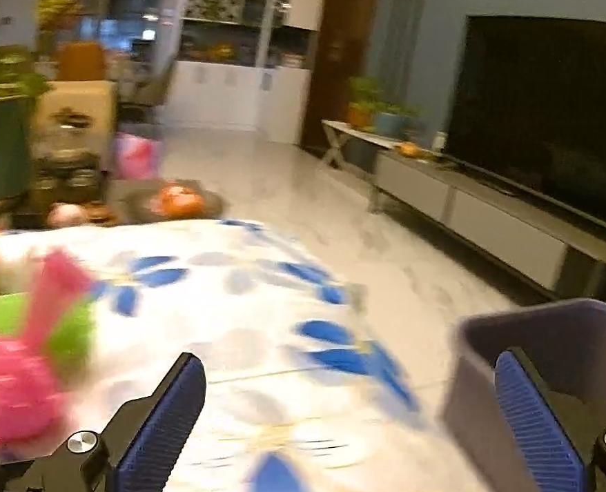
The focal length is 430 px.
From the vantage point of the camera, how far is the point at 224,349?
257 millimetres

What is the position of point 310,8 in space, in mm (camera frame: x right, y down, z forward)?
(25, -2597, 4098)

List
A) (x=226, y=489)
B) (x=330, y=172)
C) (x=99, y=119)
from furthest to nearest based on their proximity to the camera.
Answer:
(x=330, y=172), (x=99, y=119), (x=226, y=489)

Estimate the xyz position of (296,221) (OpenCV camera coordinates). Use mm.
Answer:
(-36, -134, 2271)

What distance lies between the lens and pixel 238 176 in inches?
117.59

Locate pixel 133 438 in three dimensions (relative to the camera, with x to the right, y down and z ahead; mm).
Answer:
(-36, 39, 75)

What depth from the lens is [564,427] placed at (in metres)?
0.07

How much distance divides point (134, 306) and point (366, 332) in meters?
0.19

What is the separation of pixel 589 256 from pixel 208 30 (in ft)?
15.23

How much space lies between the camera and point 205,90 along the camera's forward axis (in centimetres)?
466.9

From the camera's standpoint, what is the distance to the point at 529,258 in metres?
1.47

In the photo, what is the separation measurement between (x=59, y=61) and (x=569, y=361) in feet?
10.81

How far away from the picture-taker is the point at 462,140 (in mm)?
2115

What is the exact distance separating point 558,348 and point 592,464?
0.34 meters

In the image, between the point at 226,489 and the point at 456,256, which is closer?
the point at 226,489

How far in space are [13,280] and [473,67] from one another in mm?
2262

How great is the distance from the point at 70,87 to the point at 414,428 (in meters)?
2.26

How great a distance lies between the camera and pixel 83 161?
0.96 metres

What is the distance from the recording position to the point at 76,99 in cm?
180.6

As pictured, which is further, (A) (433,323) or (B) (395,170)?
(B) (395,170)

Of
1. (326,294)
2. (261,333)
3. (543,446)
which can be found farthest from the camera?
(326,294)

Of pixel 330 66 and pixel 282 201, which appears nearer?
pixel 282 201

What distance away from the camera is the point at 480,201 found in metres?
1.71
